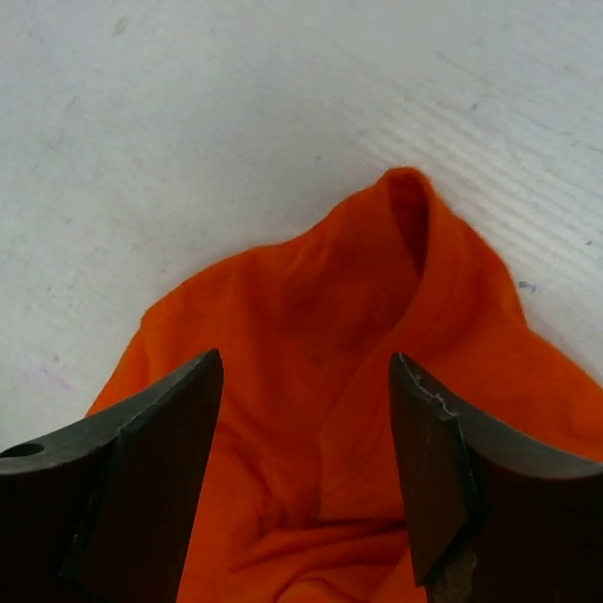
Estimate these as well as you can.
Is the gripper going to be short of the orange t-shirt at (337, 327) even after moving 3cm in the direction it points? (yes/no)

Yes.

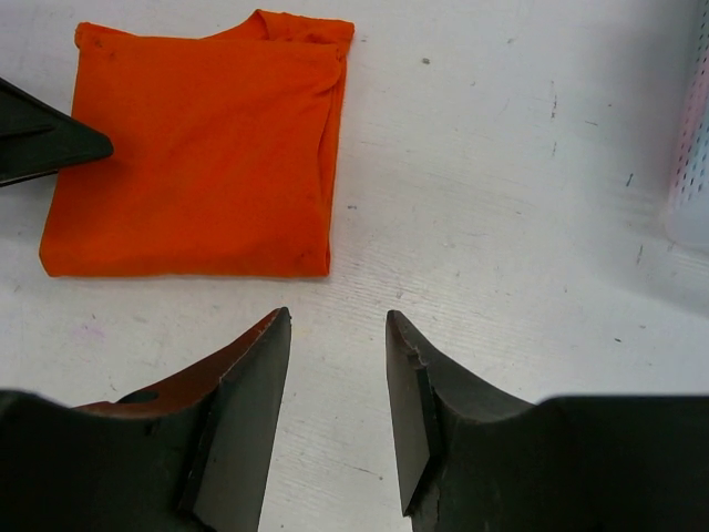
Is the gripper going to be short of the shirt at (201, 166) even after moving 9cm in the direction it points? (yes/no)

Yes.

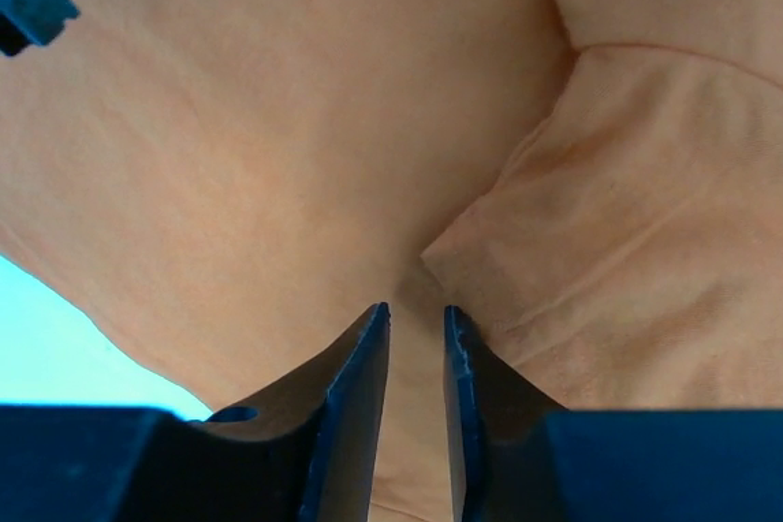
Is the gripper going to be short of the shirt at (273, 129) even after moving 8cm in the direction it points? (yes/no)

No.

